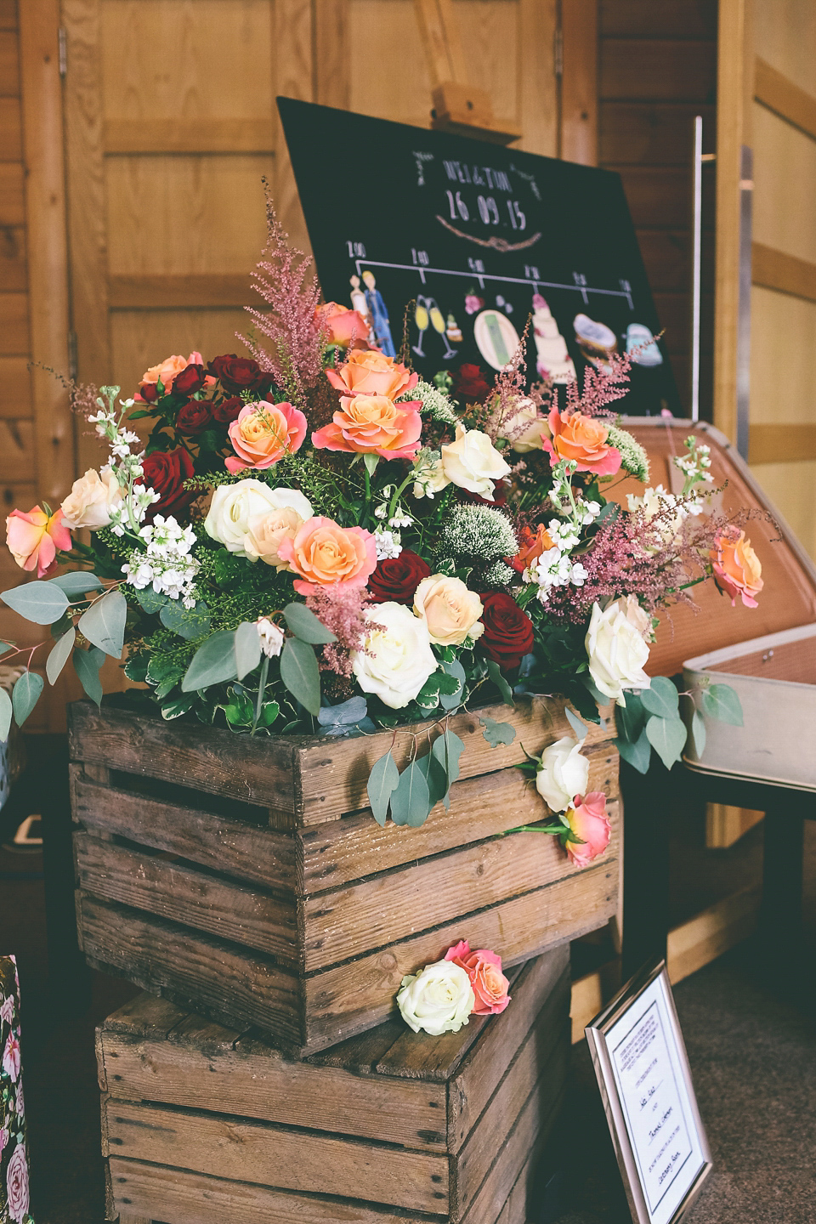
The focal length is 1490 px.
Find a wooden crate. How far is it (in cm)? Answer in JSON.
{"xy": [314, 865], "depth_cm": 131.4}
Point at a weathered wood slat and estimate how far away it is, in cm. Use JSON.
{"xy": [279, 1157], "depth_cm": 141.0}
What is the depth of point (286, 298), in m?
1.396
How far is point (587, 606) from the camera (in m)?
1.461
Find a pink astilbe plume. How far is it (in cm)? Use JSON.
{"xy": [287, 314], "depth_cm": 139.8}
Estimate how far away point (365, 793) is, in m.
1.350
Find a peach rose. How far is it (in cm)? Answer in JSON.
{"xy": [372, 427], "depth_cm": 131.8}
